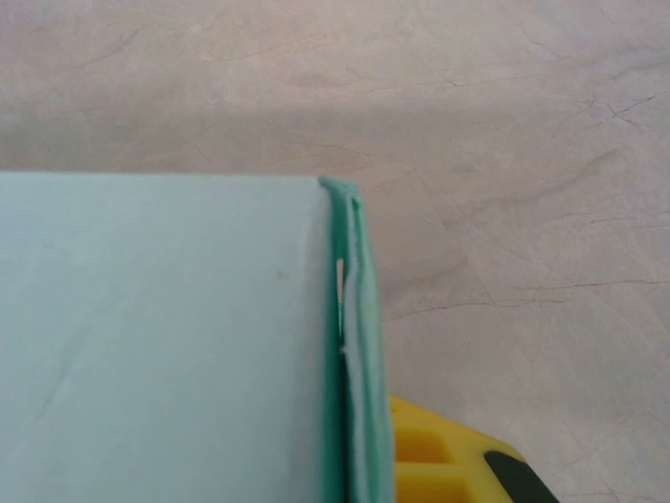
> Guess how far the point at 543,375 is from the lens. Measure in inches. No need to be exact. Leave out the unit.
7
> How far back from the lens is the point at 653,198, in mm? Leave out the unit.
195
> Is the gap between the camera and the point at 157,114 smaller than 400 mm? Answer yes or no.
Yes.
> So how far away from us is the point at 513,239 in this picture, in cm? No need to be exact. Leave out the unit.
20
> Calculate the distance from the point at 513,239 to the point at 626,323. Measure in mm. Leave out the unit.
59
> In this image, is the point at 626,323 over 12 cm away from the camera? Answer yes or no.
Yes.
